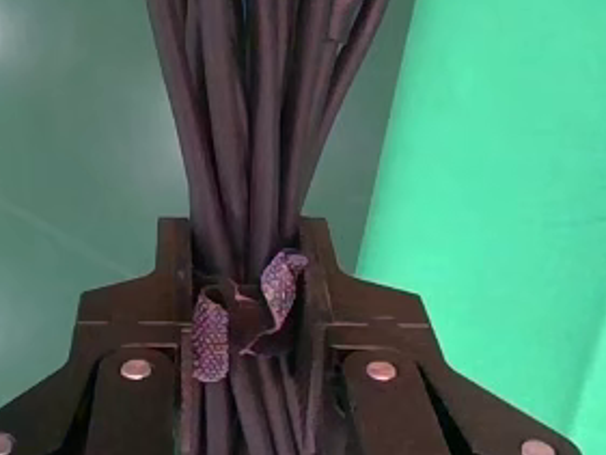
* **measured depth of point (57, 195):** 57.5 centimetres
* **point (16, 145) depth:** 58.7 centimetres
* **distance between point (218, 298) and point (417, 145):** 28.9 centimetres
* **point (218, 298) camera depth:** 15.6 centimetres
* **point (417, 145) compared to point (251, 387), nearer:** point (251, 387)
